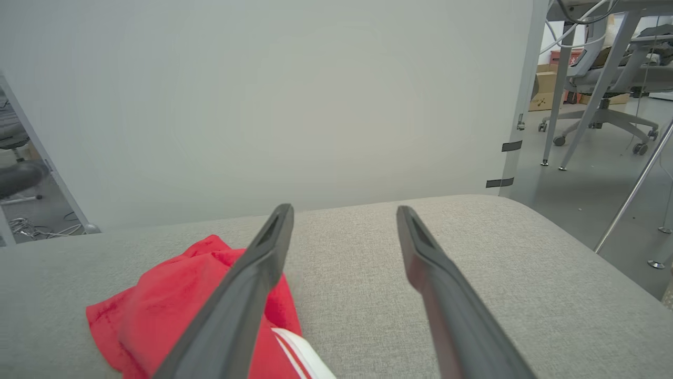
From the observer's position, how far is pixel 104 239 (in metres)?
0.43

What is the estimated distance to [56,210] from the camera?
1.49 m

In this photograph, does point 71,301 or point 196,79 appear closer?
point 71,301

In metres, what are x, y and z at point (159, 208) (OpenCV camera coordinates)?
(-0.485, 0.055, 0.701)

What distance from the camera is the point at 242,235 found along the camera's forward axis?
15.44 inches

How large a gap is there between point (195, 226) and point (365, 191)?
383 millimetres

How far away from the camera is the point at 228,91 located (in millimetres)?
552

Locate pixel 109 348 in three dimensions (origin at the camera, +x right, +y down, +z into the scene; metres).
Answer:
(-0.209, 0.148, 0.227)

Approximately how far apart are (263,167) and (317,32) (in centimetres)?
31.8

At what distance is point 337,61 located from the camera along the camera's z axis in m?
0.52

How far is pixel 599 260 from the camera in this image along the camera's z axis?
292 millimetres

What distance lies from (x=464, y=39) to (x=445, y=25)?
0.05m

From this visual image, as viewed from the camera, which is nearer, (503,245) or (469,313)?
(469,313)

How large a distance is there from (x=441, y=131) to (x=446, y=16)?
22.1 cm

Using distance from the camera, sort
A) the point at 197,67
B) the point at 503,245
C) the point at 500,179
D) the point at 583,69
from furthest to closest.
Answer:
the point at 583,69, the point at 500,179, the point at 197,67, the point at 503,245

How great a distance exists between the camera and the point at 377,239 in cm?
34.9

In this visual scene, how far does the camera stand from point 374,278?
0.28m
